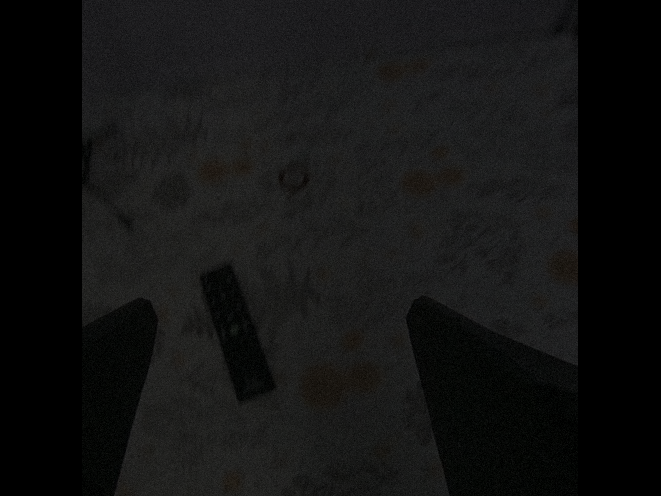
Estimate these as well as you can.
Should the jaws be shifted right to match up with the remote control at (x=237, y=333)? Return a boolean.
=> false
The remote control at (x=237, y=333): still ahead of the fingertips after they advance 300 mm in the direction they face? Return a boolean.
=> false
